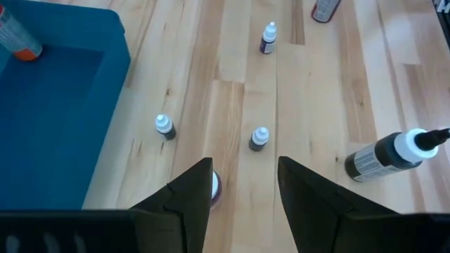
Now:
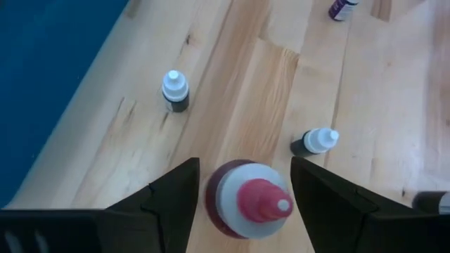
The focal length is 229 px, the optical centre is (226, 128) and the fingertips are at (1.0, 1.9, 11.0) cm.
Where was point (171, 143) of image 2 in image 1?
[170, 161]
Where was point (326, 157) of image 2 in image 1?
[276, 146]
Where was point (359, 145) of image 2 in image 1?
[299, 134]
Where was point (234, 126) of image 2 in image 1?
[208, 141]
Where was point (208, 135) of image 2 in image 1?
[192, 151]
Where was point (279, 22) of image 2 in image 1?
[226, 65]
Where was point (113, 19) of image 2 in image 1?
[118, 92]
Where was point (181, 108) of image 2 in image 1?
[171, 137]
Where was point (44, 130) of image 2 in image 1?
[89, 169]
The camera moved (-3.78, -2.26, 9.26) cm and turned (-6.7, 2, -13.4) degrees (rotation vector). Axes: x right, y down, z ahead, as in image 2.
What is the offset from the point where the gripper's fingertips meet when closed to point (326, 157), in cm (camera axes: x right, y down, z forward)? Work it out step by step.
In image 1: (276, 146)
Lens distortion: small
Corrected for the turn = (276, 146) rotated by (6.7, -2, 13.4) degrees = (265, 129)
Disparity in x = 265 − 326 = -61 px
Pixels from centre = 265 − 226 = 39 px
Depth = (focal length × move right − pixels from centre × move ahead) / disparity = (229 × (-3.78) − 39 × 9.26) / (-61) = (-865.62 − 361.14) / (-61) = -1226.76 / (-61) = 20.1 cm
Right of the camera = (x − centre x) × depth / focal length = (326 − 226) × 20.1 / 229 = 8.8 cm
Down from the camera = (y − centre y) × depth / focal length = (157 − 128) × 20.1 / 229 = 2.5 cm
Offset = (right, down, depth) − fingertips = (8.8, 2.5, 20.1) − (1.0, 1.9, 11.0) = (7.8, 0.6, 9.1) cm
Between the fingers? no
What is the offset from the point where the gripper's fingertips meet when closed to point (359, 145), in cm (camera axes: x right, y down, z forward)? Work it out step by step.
In image 1: (299, 134)
Lens distortion: small
Corrected for the turn = (299, 134) rotated by (6.7, -2, 13.4) degrees = (290, 123)
Disparity in x = 290 − 359 = -69 px
Pixels from centre = 290 − 226 = 64 px
Depth = (focal length × move right − pixels from centre × move ahead) / disparity = (229 × (-3.78) − 64 × 9.26) / (-69) = (-865.62 − 592.64) / (-69) = -1458.26 / (-69) = 21.1 cm
Right of the camera ≈ 12.4 cm
Down from the camera ≈ 1.5 cm
Offset = (right, down, depth) − fingertips = (12.4, 1.5, 21.1) − (1.0, 1.9, 11.0) = (11.4, -0.4, 10.1) cm
Between the fingers? no
